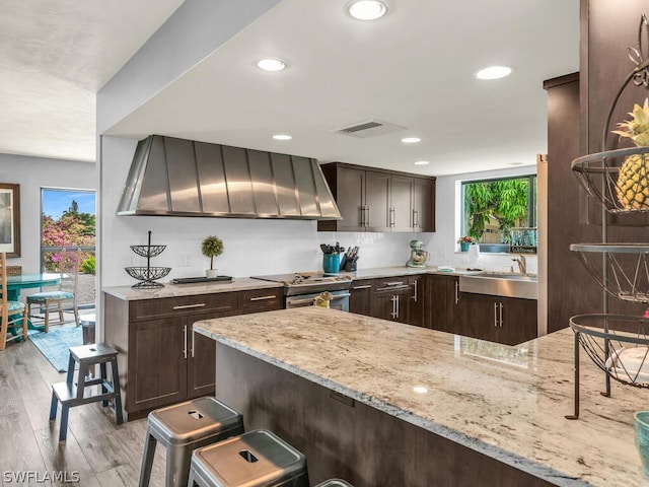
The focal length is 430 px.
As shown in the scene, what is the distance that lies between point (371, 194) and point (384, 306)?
139 cm

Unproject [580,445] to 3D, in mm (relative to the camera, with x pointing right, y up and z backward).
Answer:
(509, -402, -850)

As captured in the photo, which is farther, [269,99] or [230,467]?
[269,99]

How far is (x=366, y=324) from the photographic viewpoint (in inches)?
79.0

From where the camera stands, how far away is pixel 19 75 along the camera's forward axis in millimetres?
3064

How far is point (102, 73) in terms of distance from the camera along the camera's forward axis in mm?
3035

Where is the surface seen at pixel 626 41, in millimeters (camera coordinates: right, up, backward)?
(823, 552, -1166)

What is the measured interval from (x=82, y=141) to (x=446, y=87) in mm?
4590

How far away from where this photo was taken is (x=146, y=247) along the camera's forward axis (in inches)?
147

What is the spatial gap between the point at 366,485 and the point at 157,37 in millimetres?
2477

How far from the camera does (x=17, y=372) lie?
4160 mm

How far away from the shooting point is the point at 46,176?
21.0ft

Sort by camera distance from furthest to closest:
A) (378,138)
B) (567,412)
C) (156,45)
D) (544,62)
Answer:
1. (378,138)
2. (156,45)
3. (544,62)
4. (567,412)

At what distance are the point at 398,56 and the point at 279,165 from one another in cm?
257

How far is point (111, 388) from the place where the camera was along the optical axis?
10.5 feet

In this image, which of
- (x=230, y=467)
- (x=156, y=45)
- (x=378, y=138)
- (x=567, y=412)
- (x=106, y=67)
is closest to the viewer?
(x=567, y=412)

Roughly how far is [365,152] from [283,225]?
126 centimetres

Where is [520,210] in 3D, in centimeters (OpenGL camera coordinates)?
(246, 41, -536)

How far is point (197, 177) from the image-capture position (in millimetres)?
3736

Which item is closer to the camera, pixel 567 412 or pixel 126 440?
pixel 567 412

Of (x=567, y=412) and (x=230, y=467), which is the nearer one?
(x=567, y=412)

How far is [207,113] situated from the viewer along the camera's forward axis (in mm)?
2857

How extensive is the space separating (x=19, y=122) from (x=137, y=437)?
135 inches
